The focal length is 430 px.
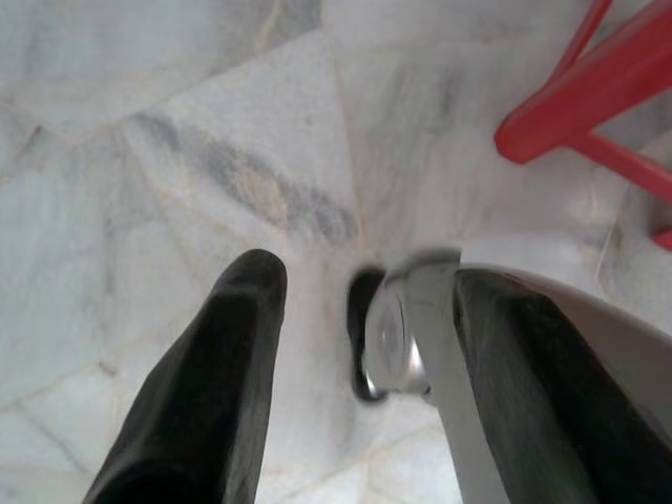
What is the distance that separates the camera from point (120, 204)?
2.110 feet

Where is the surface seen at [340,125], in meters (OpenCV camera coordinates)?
(0.001, -0.192, 0.650)

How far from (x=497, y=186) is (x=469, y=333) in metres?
0.610

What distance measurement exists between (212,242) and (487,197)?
41.9cm

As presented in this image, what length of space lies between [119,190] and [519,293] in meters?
0.682

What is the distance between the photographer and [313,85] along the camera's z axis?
65.3 cm

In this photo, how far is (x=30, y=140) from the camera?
64.6cm

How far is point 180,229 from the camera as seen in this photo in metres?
0.641

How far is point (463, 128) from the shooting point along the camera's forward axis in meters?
0.653

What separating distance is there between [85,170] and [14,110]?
0.143m

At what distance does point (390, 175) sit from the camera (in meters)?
0.648

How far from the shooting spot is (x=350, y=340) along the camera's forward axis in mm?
635

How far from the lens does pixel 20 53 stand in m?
0.652

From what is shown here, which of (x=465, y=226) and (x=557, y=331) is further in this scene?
(x=465, y=226)

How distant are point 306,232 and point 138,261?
25.5cm

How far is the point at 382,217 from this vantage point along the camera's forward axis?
2.115ft

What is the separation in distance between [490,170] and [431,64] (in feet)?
0.616

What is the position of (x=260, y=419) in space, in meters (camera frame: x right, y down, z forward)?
(-0.014, 0.031, 0.078)

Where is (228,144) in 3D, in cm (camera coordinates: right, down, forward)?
(-16.9, -16.3, 64.8)

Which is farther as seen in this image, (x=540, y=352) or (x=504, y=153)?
(x=504, y=153)

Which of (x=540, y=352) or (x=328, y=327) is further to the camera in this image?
(x=328, y=327)
